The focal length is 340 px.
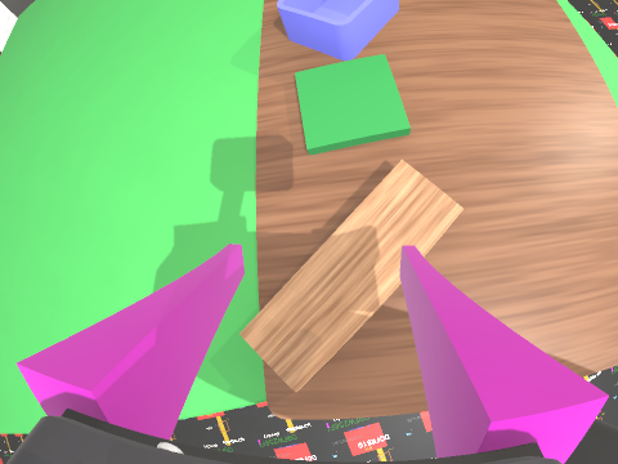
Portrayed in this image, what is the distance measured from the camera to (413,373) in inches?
7.65

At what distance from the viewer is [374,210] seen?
0.649ft

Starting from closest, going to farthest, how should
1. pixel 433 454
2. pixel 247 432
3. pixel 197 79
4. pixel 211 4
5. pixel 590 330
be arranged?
pixel 590 330
pixel 197 79
pixel 211 4
pixel 433 454
pixel 247 432

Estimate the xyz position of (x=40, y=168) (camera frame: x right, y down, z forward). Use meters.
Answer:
(-0.341, -0.079, 0.329)

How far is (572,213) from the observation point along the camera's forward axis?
19.3 cm

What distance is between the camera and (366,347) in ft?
0.673

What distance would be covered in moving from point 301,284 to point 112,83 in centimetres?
33.8

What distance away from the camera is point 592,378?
25.88 inches

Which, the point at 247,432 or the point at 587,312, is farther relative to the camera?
the point at 247,432

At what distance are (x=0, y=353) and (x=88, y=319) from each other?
20.4cm

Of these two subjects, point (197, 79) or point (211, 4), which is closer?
point (197, 79)

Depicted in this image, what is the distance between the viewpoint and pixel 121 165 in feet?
0.951

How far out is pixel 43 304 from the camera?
0.277 meters

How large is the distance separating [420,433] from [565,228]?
0.776 meters

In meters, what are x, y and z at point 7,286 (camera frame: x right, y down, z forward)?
(-0.378, 0.067, 0.300)

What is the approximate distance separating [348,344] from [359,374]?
0.069ft

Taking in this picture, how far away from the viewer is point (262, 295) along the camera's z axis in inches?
8.97
